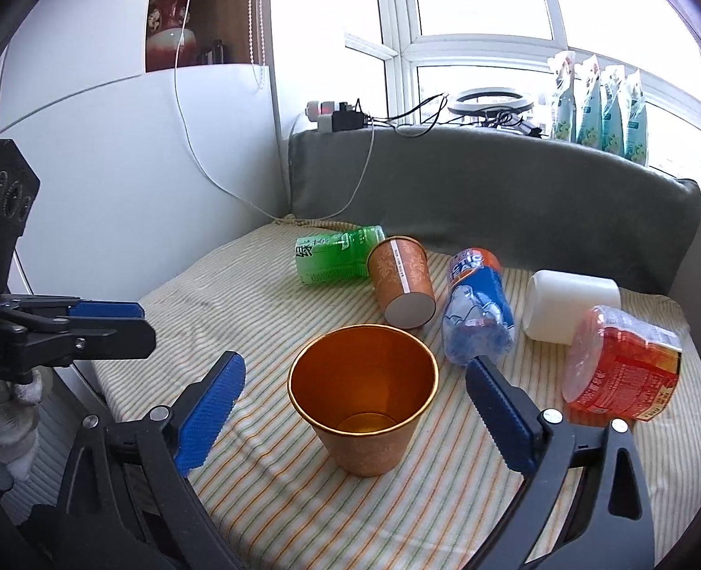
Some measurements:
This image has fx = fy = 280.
Subtracting the depth of pixel (495, 133) from that of pixel (198, 282) gives 0.069 m.
Of pixel (261, 50) and pixel (277, 289), the one farther from the camera is pixel (261, 50).
Straight-line distance, pixel (277, 289) to pixel (361, 391): 0.237 m.
Pixel (361, 391) lies at roughly 0.190 m from the camera.
From the viewpoint of this photo, pixel (493, 321) is 0.202 m away.
